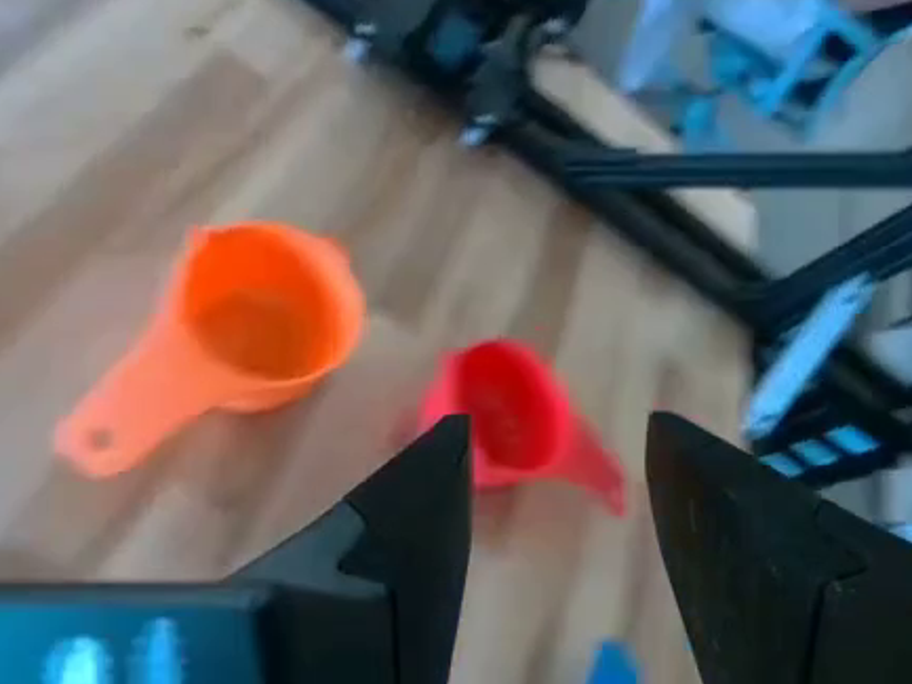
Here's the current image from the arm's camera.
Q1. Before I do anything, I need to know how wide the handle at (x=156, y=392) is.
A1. Around 0.033 m, I'd say.

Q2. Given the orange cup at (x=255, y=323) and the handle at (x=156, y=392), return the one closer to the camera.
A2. The handle is nearer.

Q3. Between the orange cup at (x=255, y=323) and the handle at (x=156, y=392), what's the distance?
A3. Roughly 0.093 m in a straight line.

